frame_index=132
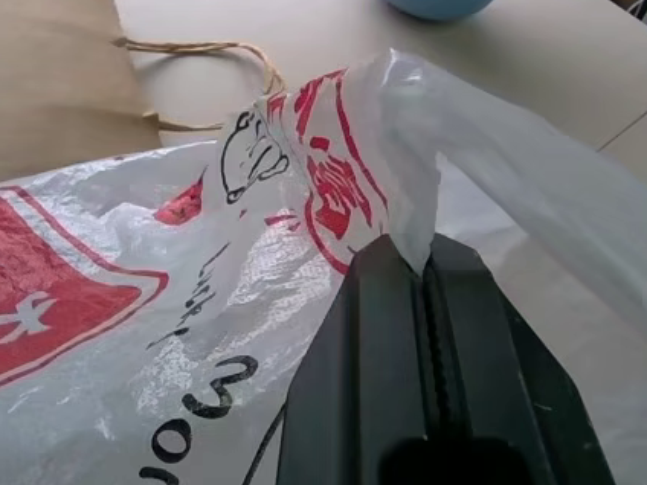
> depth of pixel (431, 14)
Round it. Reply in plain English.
From the lens, pixel (431, 14) is about 44cm away.
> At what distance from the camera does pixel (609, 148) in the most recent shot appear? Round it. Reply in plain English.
By my estimate, pixel (609, 148) in the most recent shot is 42cm from the camera.
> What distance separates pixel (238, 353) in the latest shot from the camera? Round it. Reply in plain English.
Along the camera's viewing axis, pixel (238, 353) in the latest shot is 13cm out.
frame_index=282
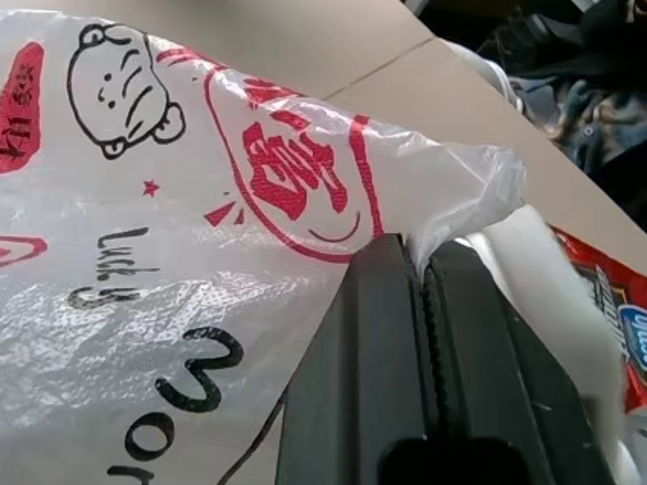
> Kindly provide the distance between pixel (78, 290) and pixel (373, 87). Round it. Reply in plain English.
Straight-line distance, pixel (78, 290) to pixel (373, 87): 39cm.
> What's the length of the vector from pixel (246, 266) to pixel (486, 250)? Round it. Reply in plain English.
The segment joining pixel (246, 266) and pixel (486, 250) has a length of 5cm.
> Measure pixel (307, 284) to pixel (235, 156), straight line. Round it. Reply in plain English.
The estimated distance from pixel (235, 156) to pixel (307, 284) is 4cm.
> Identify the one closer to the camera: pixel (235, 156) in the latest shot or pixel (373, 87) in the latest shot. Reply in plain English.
Comparing how far pixel (235, 156) in the latest shot and pixel (373, 87) in the latest shot are from the camera, the nearer is pixel (235, 156) in the latest shot.
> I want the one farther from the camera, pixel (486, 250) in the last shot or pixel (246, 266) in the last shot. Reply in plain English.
Given pixel (486, 250) in the last shot and pixel (246, 266) in the last shot, the farther one from the lens is pixel (246, 266) in the last shot.
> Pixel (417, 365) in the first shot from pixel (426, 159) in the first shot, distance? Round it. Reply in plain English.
The 3D distance between pixel (417, 365) in the first shot and pixel (426, 159) in the first shot comes to 3cm.
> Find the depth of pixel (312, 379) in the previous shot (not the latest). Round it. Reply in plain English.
The distance between the lens and pixel (312, 379) in the previous shot (not the latest) is 7cm.
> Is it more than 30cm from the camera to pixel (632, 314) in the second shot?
Yep.
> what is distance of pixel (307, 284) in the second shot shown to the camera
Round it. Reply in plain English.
The estimated depth of pixel (307, 284) in the second shot shown from the camera is 11cm.
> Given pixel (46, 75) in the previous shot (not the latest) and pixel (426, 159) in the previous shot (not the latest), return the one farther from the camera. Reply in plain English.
Of pixel (46, 75) in the previous shot (not the latest) and pixel (426, 159) in the previous shot (not the latest), the one sitting further away is pixel (46, 75) in the previous shot (not the latest).
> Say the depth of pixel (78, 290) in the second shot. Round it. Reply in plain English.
Pixel (78, 290) in the second shot lies at roughly 11cm from the camera.
